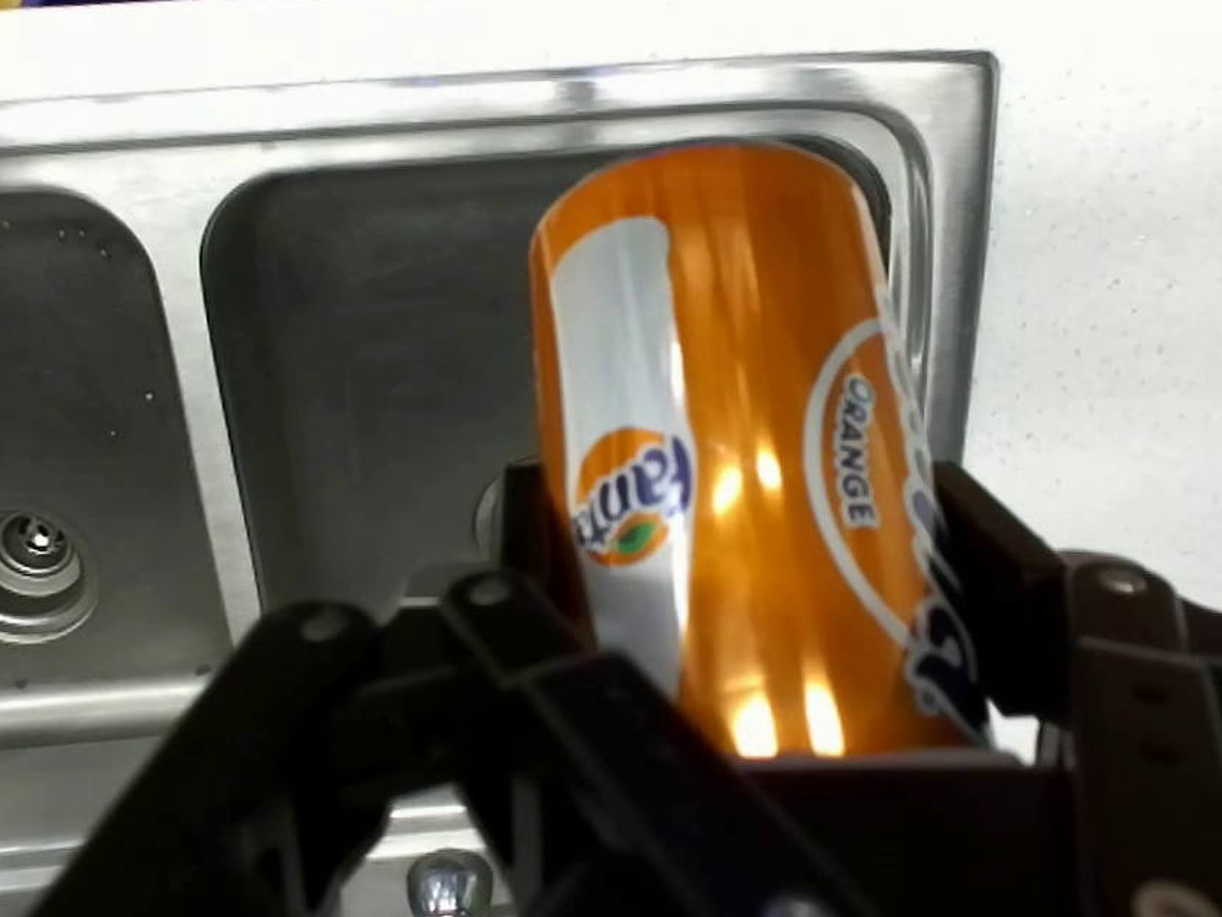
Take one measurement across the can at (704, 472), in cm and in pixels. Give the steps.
Actual span ≈ 5.2 cm
Opposite edges: (555, 505), (922, 425)
Apparent span = √((922 − 555)² + (505 − 425)²) = 376 px
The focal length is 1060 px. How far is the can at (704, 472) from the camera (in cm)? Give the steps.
Distance from the camera = focal length × actual span / apparent span = 1060 × 5.2 / 376 = 14.7 cm
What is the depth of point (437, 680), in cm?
11.7
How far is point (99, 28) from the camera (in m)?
0.487
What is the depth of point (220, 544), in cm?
59.8
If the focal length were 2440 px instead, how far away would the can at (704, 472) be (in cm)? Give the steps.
Distance from the camera = focal length × actual span / apparent span = 2440 × 5.2 / 376 = 33.7 cm
